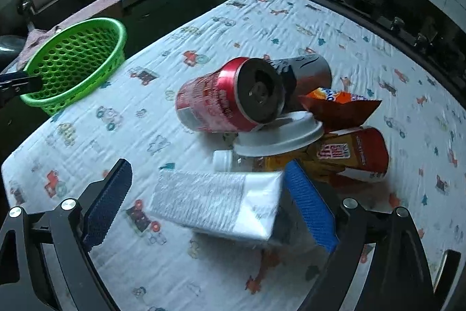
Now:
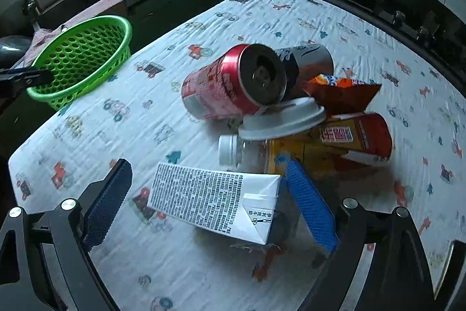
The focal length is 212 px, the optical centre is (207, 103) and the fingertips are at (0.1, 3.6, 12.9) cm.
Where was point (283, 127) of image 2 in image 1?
[279, 145]
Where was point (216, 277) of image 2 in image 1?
[211, 288]
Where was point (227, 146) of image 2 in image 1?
[222, 160]
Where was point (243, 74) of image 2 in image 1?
[240, 90]
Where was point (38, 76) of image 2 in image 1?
[27, 84]
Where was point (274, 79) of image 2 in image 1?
[271, 94]
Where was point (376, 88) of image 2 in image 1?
[375, 105]
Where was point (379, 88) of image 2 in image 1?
[378, 104]
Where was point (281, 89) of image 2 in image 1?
[278, 104]
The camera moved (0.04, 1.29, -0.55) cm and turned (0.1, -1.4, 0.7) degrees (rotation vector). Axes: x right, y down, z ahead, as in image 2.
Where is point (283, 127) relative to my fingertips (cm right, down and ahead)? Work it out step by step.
Match in image 1: (279, 145)
Lens distortion: small
With the camera's turn undone = (279, 145) rotated by (-0.1, 1.4, -0.7) degrees = (285, 145)
Disparity in y = 145 − 127 = 18 px
Pixels from centre = 145 − 103 = 42 px
Depth = (focal length × move down − pixels from centre × move ahead) / disparity = (212 × 1.29 − 42 × (-0.55)) / 18 = (273.48 − (-23.1)) / 18 = 296.58 / 18 = 16.5 cm
Right of the camera ≈ 6.2 cm
Down from the camera ≈ 1.9 cm
Offset = (right, down, depth) − fingertips = (6.2, 1.9, 16.5) − (0.1, 3.6, 12.9) = (6.1, -1.7, 3.6) cm
Between the fingers? no
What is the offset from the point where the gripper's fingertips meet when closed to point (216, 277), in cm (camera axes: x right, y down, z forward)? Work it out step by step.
Match in image 1: (211, 288)
Lens distortion: too large to triangulate
Depth ≈ 15.0 cm
Right of the camera ≈ 0.9 cm
Down from the camera ≈ 16.4 cm
Offset = (right, down, depth) − fingertips = (0.9, 16.4, 15.0) − (0.1, 3.6, 12.9) = (0.8, 12.8, 2.1) cm
Between the fingers? no
